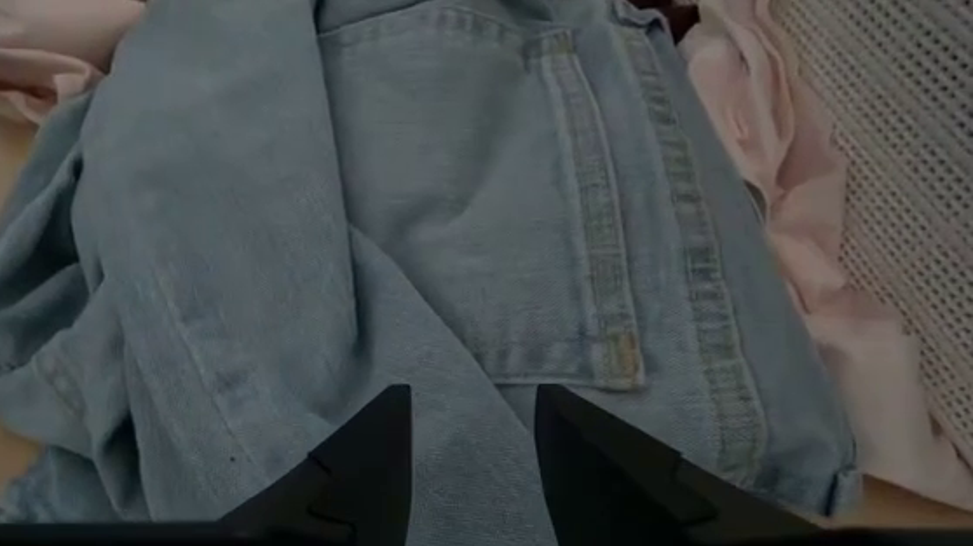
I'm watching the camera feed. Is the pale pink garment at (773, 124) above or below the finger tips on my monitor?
The pale pink garment at (773, 124) appears above the finger tips in the frame.
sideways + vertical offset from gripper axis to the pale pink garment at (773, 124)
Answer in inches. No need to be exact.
It's 5 in to the right and 2 in up in the gripper's frame.
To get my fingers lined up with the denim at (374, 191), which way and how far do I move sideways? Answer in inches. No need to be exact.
From here, 1 in to the left.
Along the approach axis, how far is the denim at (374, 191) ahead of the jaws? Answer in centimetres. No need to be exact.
I'd say 10 cm.
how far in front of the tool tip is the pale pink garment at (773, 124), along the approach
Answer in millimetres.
Approx. 118 mm.
